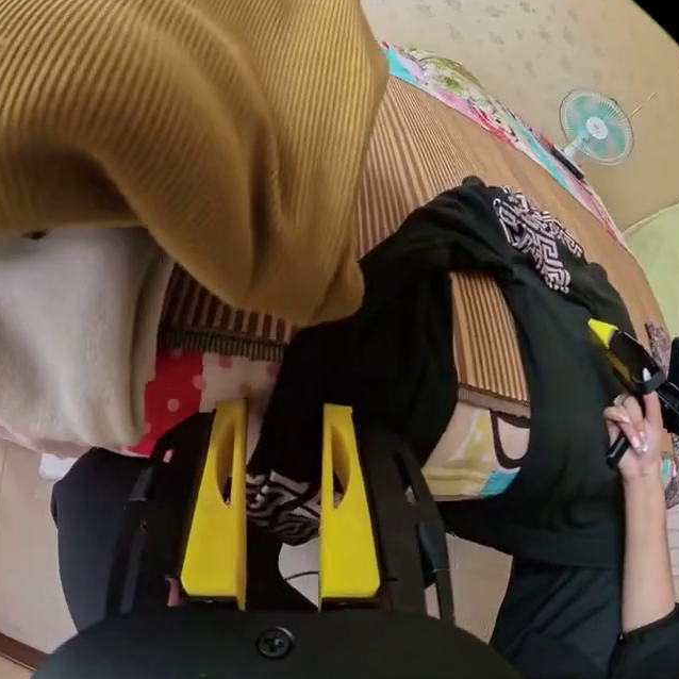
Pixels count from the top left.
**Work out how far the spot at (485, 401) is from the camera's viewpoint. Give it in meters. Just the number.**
0.25

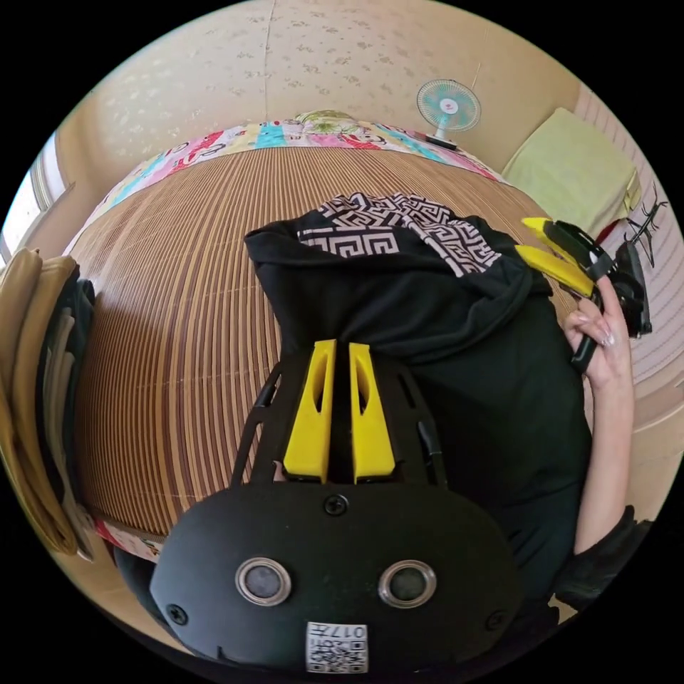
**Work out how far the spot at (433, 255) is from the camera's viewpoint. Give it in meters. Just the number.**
0.23

